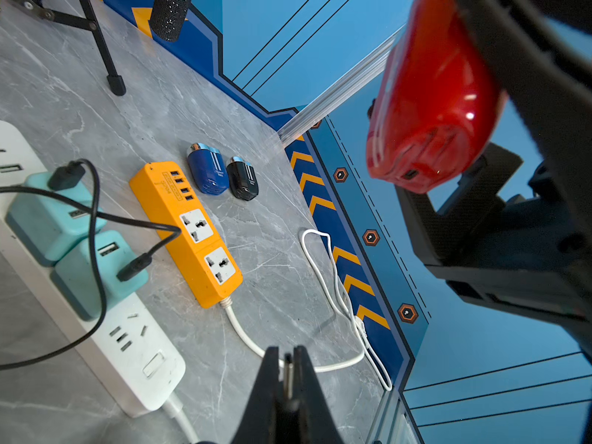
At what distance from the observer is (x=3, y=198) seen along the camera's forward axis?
0.504 feet

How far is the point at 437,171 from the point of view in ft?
0.268

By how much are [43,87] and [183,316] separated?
0.821ft

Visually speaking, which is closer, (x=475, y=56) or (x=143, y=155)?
(x=475, y=56)

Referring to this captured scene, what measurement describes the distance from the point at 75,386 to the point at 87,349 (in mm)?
22

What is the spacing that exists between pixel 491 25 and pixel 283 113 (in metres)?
0.779

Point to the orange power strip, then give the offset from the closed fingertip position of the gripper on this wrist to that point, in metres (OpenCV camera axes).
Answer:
[189,231], offset (-0.112, -0.040, 0.168)

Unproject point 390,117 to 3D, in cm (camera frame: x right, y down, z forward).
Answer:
(3.0, -3.1, 8.1)

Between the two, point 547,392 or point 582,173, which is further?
point 547,392

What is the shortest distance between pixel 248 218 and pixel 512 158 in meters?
0.355

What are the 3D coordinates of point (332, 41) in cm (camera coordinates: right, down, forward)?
(9.2, -43.0, 62.9)

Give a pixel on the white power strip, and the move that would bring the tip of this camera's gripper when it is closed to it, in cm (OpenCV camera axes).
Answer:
(133,346), offset (-11.7, 3.7, 8.5)

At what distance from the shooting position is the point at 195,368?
0.238 m

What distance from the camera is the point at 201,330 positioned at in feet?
0.856

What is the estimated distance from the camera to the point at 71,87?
25.6cm

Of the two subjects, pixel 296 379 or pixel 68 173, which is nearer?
pixel 296 379

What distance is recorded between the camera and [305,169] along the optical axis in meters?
0.818

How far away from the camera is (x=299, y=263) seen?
1.677 ft

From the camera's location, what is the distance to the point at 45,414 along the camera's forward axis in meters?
0.148
